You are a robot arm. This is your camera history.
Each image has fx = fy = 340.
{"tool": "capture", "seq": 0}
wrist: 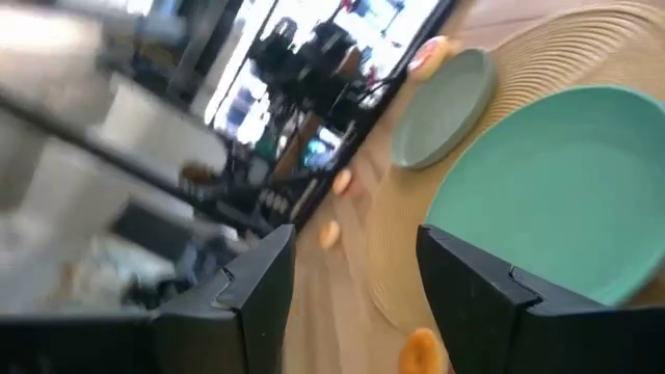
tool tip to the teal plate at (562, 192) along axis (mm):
129
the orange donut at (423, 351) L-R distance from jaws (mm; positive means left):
-62
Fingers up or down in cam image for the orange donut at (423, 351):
down
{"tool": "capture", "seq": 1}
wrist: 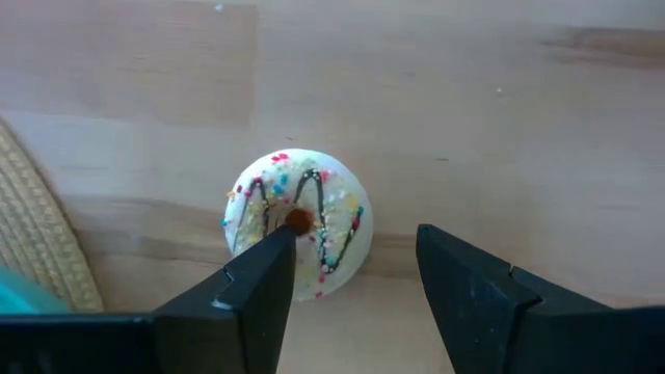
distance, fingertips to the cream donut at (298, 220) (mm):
23
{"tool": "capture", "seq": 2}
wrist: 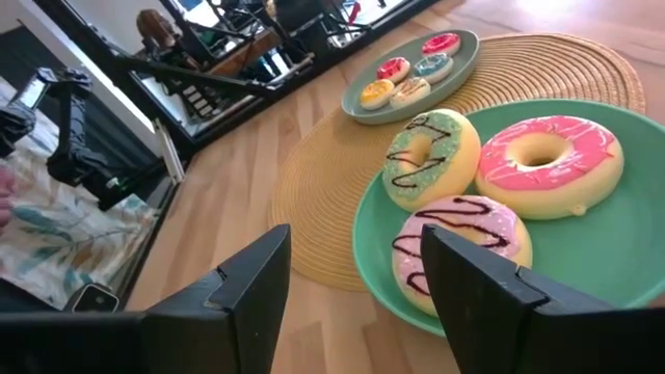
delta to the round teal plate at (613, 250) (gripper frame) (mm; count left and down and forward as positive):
[-139, 38, 58]
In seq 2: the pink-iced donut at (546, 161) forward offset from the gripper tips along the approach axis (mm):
115
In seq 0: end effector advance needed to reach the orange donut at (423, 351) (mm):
105
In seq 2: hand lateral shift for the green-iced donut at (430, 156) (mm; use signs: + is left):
-62
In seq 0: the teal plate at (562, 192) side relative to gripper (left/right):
right
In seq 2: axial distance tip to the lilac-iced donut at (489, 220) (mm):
79
